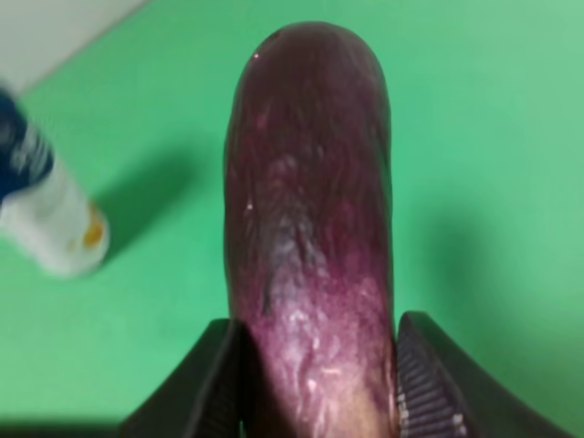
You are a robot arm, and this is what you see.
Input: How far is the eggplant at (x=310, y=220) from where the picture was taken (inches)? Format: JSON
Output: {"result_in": 4.0}
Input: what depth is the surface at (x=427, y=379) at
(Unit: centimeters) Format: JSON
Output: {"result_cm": 9.1}
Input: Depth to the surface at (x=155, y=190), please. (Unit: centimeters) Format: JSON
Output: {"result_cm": 32.0}
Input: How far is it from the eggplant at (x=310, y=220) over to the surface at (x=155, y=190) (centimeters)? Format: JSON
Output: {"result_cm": 23.4}
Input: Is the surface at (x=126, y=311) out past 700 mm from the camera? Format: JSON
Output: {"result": false}
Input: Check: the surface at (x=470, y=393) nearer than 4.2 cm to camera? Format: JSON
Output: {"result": false}
